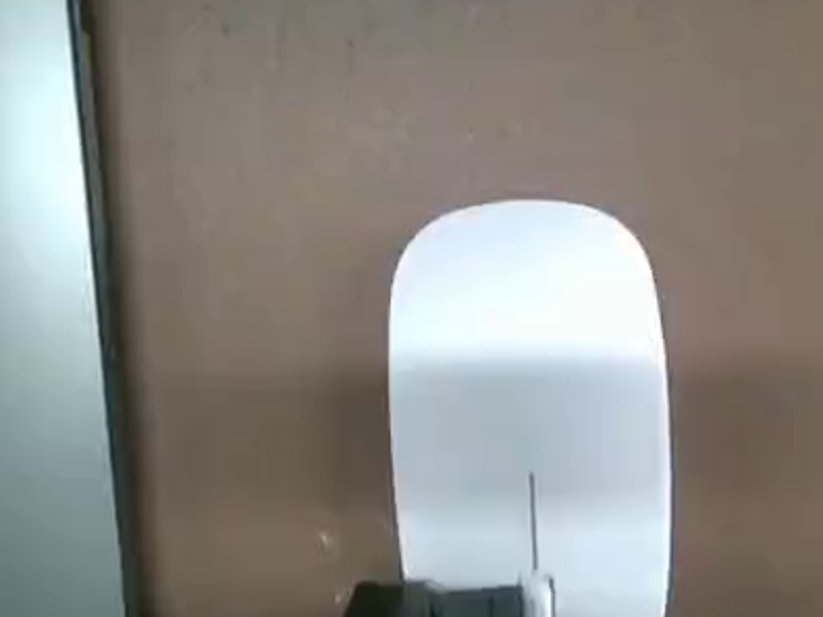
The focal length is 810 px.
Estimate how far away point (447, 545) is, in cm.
17.4
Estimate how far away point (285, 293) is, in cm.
18.2
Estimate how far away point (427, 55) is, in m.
0.176
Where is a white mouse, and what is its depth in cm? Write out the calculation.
Location: (531, 428)
Opposite edges: (394, 453), (668, 442)
Size in the image = sqrt((668 - 394)^2 + (453 - 442)^2) = 274 px
True size: about 5.8 cm
Depth = focal length * true size / size in the image = 810 * 5.8 / 274 = 17.1 cm
